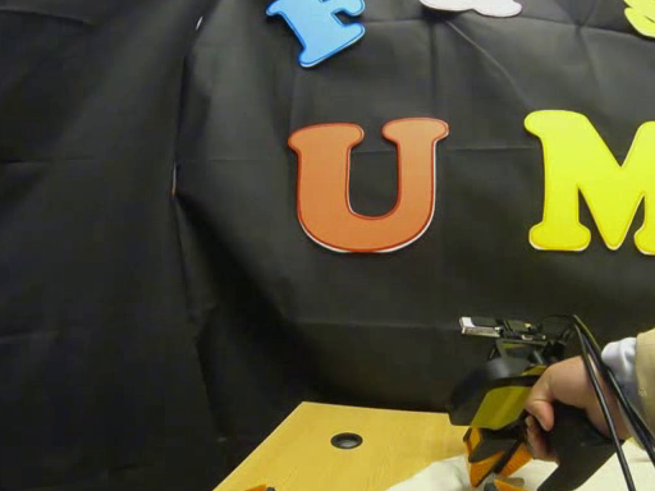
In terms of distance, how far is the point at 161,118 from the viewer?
794 mm

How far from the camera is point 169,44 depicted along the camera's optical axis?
787mm

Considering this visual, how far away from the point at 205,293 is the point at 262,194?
0.852 feet

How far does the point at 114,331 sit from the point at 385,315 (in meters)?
0.522

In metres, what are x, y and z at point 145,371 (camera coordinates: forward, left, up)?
(0.740, 0.380, -0.269)

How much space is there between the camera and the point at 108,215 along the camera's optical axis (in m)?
0.709

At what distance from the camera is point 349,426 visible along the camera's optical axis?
0.628 meters

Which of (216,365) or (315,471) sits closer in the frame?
(315,471)

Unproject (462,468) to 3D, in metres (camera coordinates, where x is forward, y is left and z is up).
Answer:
(0.446, -0.175, -0.334)

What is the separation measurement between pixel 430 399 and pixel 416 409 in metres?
0.038

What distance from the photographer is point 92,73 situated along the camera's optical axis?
0.661 m

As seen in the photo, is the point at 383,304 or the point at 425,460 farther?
the point at 383,304

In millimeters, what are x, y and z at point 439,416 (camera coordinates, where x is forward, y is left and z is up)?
(637, -193, -337)

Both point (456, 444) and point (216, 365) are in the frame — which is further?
point (216, 365)

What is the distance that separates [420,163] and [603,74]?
413mm

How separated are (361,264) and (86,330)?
53.7 centimetres

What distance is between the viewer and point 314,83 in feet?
2.573

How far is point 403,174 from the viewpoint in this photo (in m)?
0.705

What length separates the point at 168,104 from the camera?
31.65 inches

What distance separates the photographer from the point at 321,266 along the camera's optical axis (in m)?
0.753

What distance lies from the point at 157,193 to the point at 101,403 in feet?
1.589
